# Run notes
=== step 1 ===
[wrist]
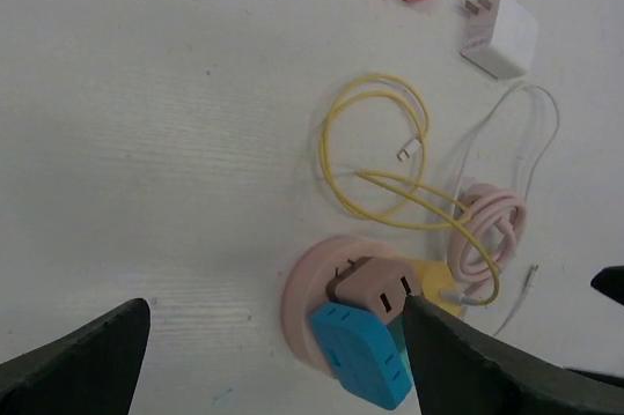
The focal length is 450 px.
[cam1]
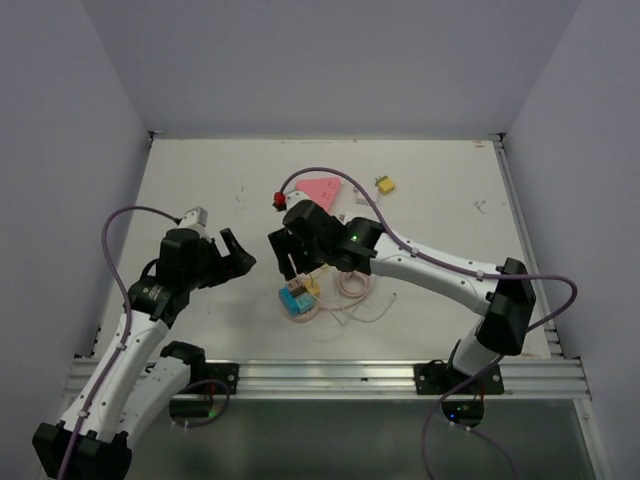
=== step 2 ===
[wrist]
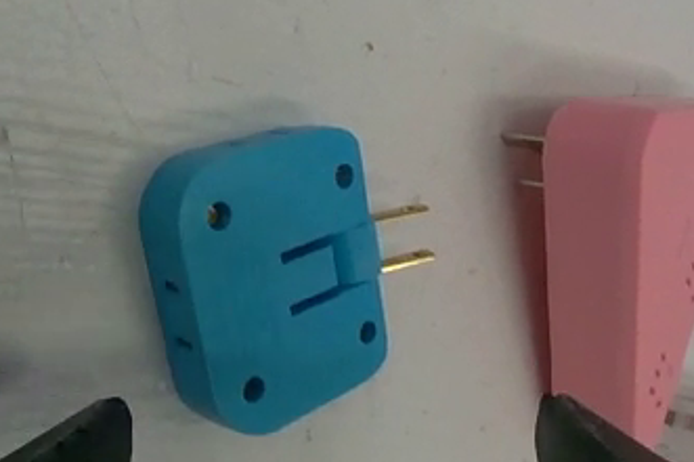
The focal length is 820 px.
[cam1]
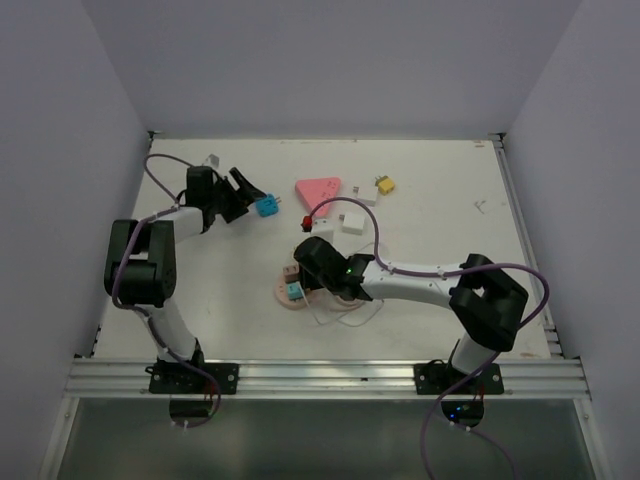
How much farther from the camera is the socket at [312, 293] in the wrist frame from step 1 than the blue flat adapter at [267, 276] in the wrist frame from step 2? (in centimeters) 11.3 cm
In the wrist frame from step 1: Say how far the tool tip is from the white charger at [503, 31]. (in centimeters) Approximately 33.6 cm
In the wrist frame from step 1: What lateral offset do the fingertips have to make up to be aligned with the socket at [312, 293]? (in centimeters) Right by 1.5 cm
